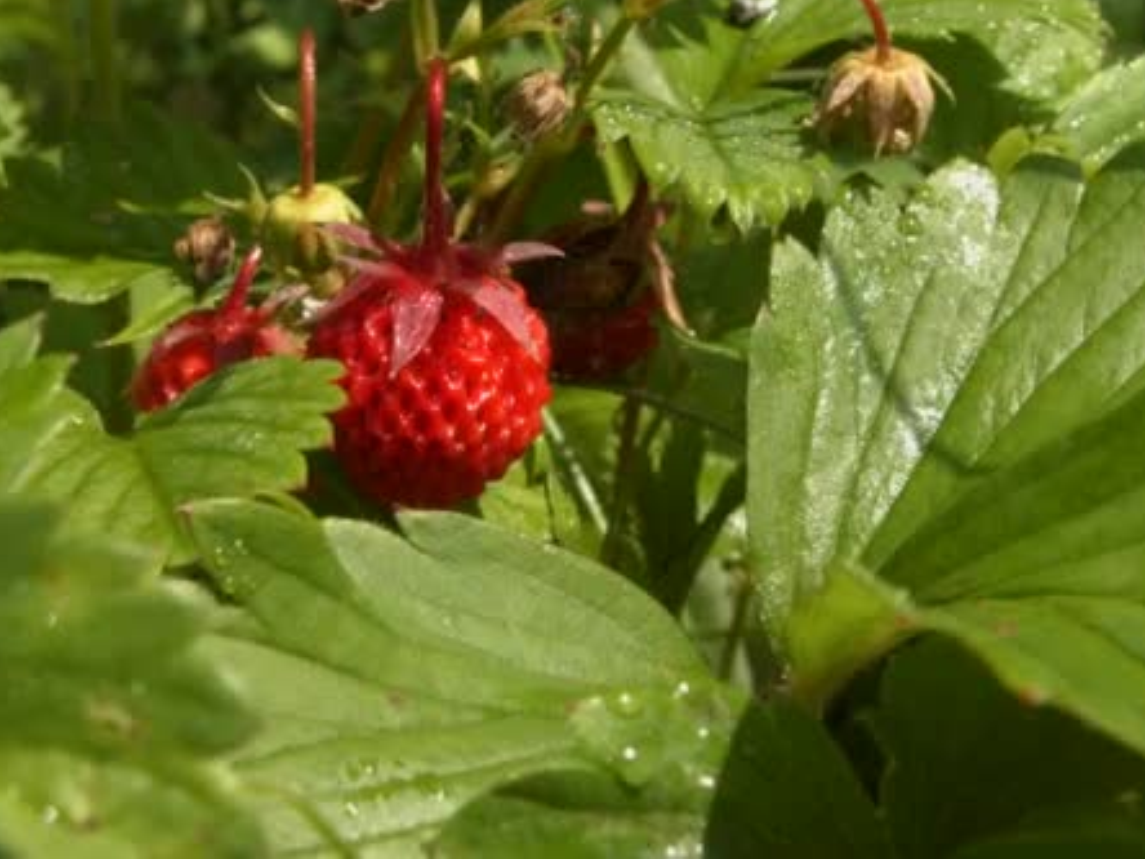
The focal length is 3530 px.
Give an estimate of the distance between the red stem at [437, 163] and the surface at [955, 579]. Use centimeters. Round it. Reply in plain English. -> Straight-line distance, the red stem at [437, 163] to the surface at [955, 579]: 4cm.
Would the ripe red strawberry at [431, 352] be more than 42cm from the camera in this shot? Return a boolean. -> False
What's the as-the-crow-flies distance from the surface at [813, 473] to the ripe red strawberry at [431, 352] in centimeters? Round it. Answer in a sentence. -> The direct distance between the surface at [813, 473] and the ripe red strawberry at [431, 352] works out to 2cm.
which of the surface at [955, 579] and the dried flower bud at [880, 99] does the camera see from farther away
Answer in a sentence. -> Checking the surface at [955, 579] against the dried flower bud at [880, 99], the farther from the camera turns out to be the dried flower bud at [880, 99].
What's the camera's distance to the green leaf at [192, 452] in centimeters? Round it. Answer in a sentence. -> The distance from the camera to the green leaf at [192, 452] is 19cm.
